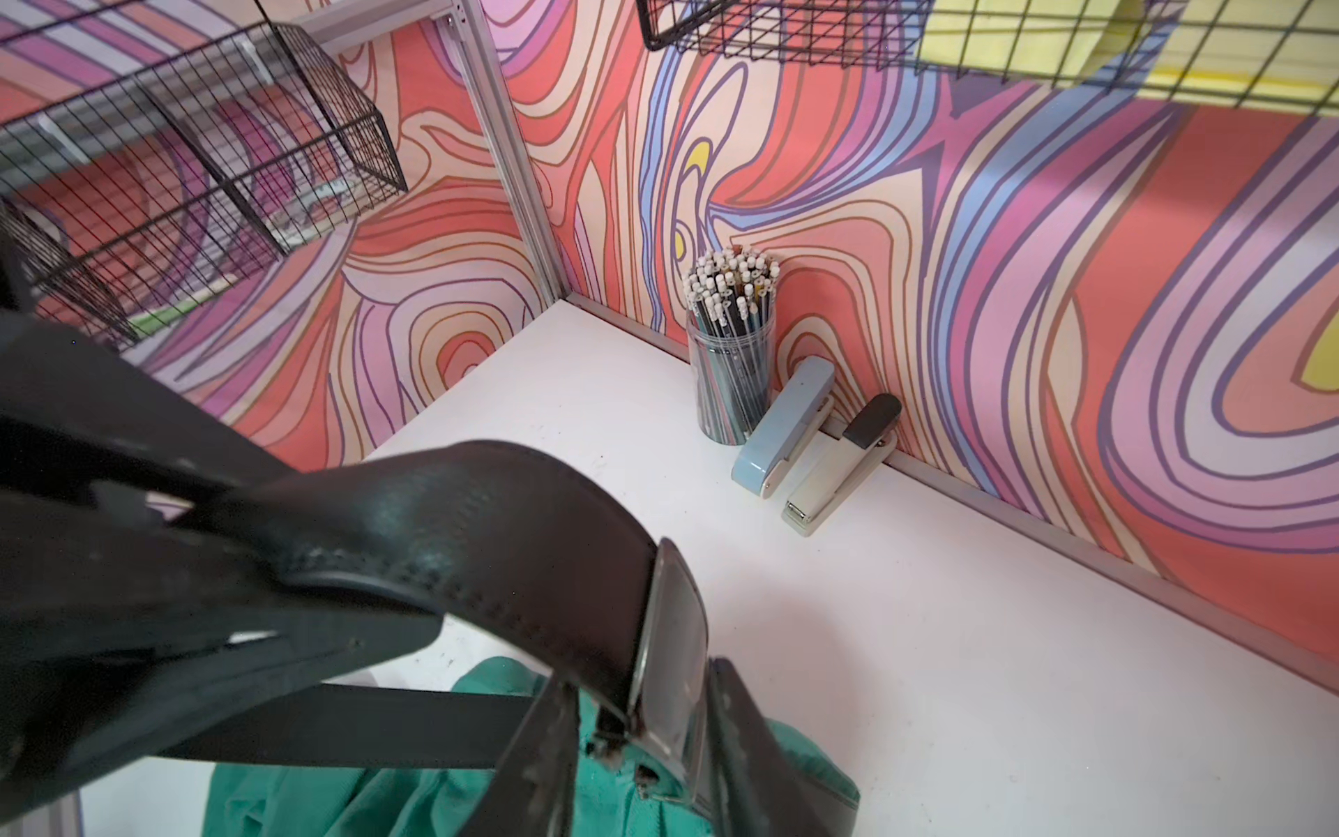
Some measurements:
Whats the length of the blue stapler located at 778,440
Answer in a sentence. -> The length of the blue stapler located at 778,440 is about 15.4 cm.
